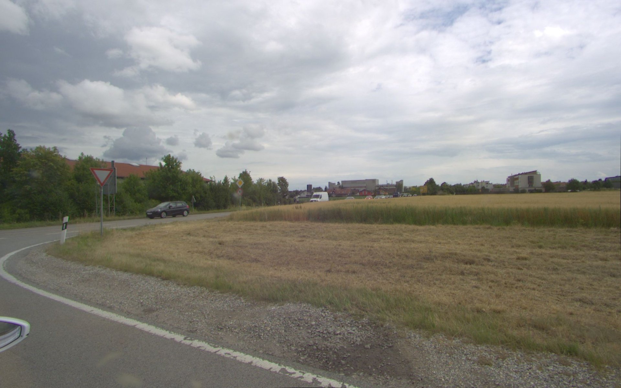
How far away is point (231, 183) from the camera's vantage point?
67637mm

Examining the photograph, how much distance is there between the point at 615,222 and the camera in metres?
13.9

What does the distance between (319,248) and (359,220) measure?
899cm

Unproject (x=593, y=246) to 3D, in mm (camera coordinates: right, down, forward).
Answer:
(8671, 1382, 9742)

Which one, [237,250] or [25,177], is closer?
[237,250]

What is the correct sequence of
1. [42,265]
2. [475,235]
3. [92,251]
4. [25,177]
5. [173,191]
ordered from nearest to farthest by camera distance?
[42,265], [92,251], [475,235], [25,177], [173,191]

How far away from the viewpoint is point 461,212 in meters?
16.8

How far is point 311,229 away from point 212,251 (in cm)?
727

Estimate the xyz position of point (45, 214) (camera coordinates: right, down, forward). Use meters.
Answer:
(-25.70, 1.36, 30.77)

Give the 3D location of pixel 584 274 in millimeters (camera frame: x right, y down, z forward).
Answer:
(5663, 1489, 6569)

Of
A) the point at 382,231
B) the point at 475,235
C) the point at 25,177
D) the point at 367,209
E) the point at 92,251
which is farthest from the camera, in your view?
the point at 25,177

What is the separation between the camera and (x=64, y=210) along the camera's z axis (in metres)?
31.8

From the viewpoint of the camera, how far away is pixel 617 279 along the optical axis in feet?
20.8

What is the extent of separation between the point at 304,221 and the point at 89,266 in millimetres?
12519

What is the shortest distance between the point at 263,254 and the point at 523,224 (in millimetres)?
13880

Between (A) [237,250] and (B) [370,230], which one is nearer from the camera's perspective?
(A) [237,250]

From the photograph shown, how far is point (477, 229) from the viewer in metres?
14.6

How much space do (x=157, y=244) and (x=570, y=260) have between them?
1234 cm

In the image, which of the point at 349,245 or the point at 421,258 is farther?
the point at 349,245

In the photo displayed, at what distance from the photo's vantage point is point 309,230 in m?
15.0

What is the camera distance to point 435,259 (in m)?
8.01

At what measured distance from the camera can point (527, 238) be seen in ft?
37.2

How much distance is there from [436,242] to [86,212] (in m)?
36.6
